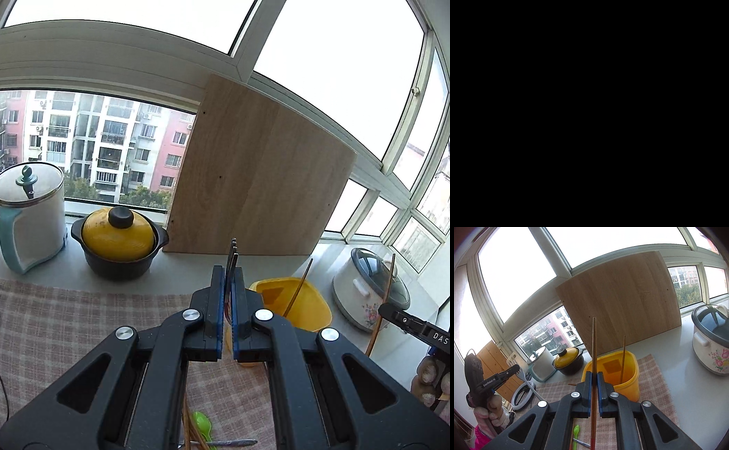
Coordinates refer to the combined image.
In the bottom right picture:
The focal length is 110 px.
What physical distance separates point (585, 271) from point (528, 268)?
37.4 centimetres

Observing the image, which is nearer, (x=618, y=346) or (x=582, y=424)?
(x=582, y=424)

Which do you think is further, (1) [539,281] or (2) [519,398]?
(2) [519,398]

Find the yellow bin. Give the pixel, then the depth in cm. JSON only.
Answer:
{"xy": [626, 386], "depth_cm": 19.7}

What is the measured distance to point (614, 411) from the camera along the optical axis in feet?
0.210

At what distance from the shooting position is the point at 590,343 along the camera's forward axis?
0.542m

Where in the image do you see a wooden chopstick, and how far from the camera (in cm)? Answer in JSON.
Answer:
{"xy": [594, 343], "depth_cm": 15.0}

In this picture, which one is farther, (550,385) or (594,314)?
(550,385)

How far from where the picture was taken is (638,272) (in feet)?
1.135

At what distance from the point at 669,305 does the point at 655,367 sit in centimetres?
31.8

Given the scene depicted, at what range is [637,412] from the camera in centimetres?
6.1

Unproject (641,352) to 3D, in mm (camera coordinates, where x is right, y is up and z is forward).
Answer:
(217, -29, 434)

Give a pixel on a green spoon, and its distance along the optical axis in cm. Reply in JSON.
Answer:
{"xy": [576, 432], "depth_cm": 25.8}

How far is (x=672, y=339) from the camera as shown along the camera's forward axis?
0.392 meters

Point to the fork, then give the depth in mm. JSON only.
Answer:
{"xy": [522, 375], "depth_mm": 217}

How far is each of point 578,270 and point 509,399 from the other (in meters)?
0.941

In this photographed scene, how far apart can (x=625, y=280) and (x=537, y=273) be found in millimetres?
475

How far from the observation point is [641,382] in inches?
12.64

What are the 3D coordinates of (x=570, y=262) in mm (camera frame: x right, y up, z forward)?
(-116, 444, 425)

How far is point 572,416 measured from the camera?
0.206 ft

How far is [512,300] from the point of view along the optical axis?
516 mm

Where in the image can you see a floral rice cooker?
[712, 343]
